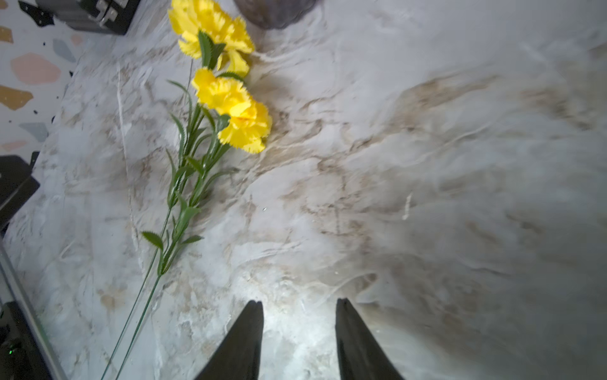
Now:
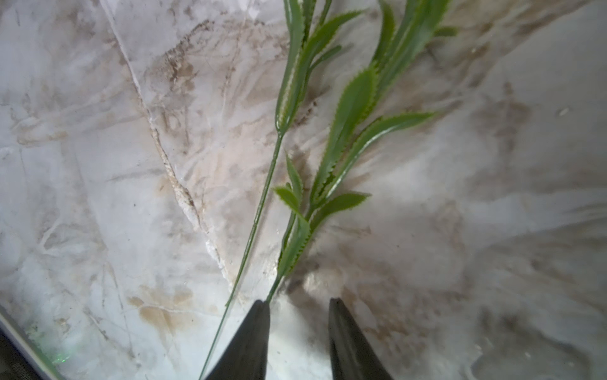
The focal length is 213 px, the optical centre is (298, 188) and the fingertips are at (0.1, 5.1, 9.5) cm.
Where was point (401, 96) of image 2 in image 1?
[220, 194]
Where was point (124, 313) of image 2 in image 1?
[92, 299]
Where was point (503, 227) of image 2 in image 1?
[243, 257]
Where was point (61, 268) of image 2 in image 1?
[67, 270]
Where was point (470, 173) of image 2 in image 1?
[236, 231]
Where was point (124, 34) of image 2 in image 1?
[127, 145]
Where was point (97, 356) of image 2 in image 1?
[72, 328]
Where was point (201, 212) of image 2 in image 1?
[140, 241]
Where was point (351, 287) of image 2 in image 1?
[191, 284]
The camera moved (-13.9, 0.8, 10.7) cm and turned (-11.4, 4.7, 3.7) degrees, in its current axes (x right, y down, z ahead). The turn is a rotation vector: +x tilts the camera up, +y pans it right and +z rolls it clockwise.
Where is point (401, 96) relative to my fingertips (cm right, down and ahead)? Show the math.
In image 1: (220, 194)
Lens distortion: small
With the camera's turn undone = (220, 194) rotated by (11.4, -4.7, -3.7) degrees = (198, 157)
Shift in x = 198 - 401 = -203 px
Pixels from centre = 198 - 298 = -100 px
Depth = (focal length × move right - pixels from centre × move ahead) / shift = (213 × (-13.9) - (-100) × 10.7) / (-203) = (-2960.7 - (-1070)) / (-203) = -1890.7 / (-203) = 9.3 cm
Right of the camera ≈ 4.5 cm
Down from the camera ≈ -3.8 cm
From the fingertips = (right, down, depth) - fingertips = (4.5, -3.8, 9.3) - (0.1, 5.1, 9.5) = (4.4, -8.9, -0.2) cm
Between the fingers? no
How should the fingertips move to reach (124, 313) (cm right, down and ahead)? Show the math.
In image 1: (92, 299)
Lens distortion: small
With the camera's turn undone = (92, 299) rotated by (11.4, -4.7, -3.7) degrees = (82, 269)
Shift in y = 269 - 313 = -44 px
Pixels from centre = 269 - 188 = 81 px
Depth = (focal length × move down - pixels from centre × move ahead) / shift = (213 × 0.8 - 81 × 10.7) / (-44) = (170.4 - 866.7) / (-44) = -696.3 / (-44) = 15.8 cm
Right of the camera ≈ -13.0 cm
Down from the camera ≈ 8.6 cm
From the fingertips = (right, down, depth) - fingertips = (-13.0, 8.6, 15.8) - (0.1, 5.1, 9.5) = (-13.1, 3.5, 6.3) cm
Between the fingers? no
